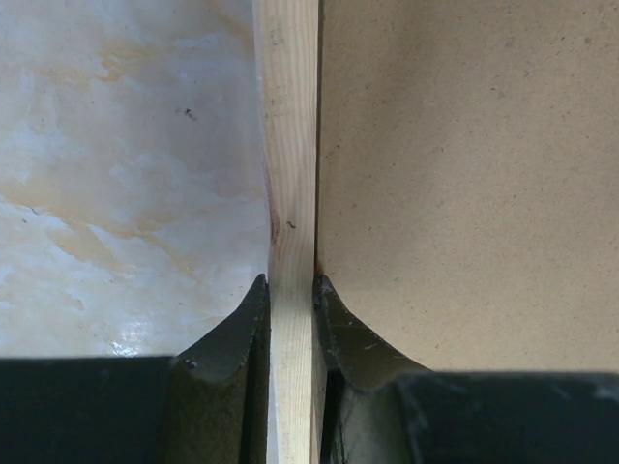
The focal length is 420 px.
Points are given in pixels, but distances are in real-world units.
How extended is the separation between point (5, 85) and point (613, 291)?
0.707ft

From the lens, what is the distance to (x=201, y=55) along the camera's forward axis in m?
0.12

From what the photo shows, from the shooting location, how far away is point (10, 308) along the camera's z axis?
0.556ft

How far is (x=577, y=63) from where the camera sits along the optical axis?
0.12m

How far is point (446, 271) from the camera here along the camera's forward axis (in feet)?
0.49

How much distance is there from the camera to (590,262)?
148mm

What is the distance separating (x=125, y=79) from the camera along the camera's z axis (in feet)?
0.40

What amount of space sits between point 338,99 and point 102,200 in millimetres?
88

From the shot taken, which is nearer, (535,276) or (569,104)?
(569,104)

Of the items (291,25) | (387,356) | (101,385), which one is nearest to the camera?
(101,385)

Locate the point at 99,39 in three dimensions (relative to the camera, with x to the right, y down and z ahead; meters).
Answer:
(-0.060, -0.055, 0.115)

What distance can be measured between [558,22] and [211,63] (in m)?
0.10

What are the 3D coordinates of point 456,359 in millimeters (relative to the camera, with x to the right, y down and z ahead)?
(61, 52, 174)

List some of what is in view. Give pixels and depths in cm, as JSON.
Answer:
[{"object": "board", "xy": [506, 174], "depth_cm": 13.2}]

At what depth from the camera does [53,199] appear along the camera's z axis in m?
0.14

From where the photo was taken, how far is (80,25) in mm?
113

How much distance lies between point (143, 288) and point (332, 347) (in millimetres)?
107

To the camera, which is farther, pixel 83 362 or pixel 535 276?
pixel 535 276
